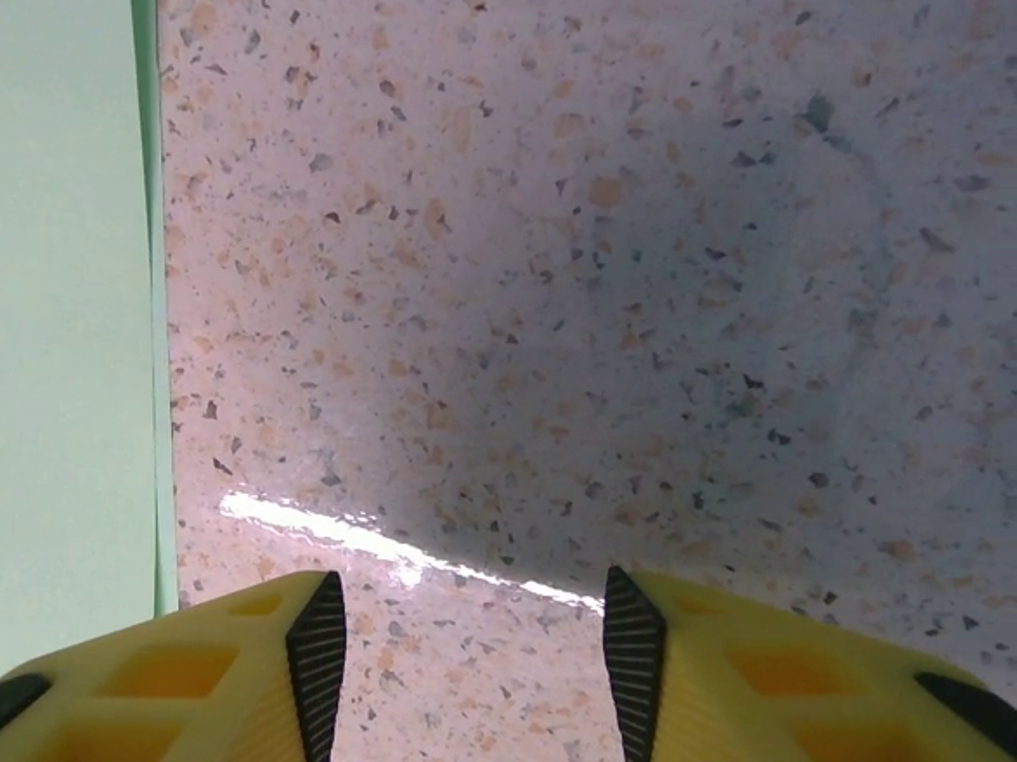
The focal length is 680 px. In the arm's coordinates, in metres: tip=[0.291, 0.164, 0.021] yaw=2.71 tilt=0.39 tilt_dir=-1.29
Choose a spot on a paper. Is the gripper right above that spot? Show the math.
Paper: at (30, 255)
Going straight down, the gripper lands at: (497, 559)
Offset right in the picture ≈ -0.085 m
Offset up in the picture ≈ 0.048 m
Picture right, in the arm's axes = (cos(yaw), sin(yaw)) = (cos(2.71), sin(2.71)) = (-0.908, 0.418)
Picture up, in the arm's axes = (-sin(yaw), cos(yaw)) = (-0.418, -0.908)
Move = offset right × picture right + offset up × picture up = -0.085 × (-0.908, 0.418) + 0.048 × (-0.418, -0.908) = (0.057, -0.079) m
New position = tip + move = (0.291, 0.164) + (0.057, -0.079) = (0.348, 0.085) m
Distance to move = √(0.057² + (-0.079)²) = 0.097 m
Lined up (within 0.02 m)? 0.097 ≥ 0.02, so no
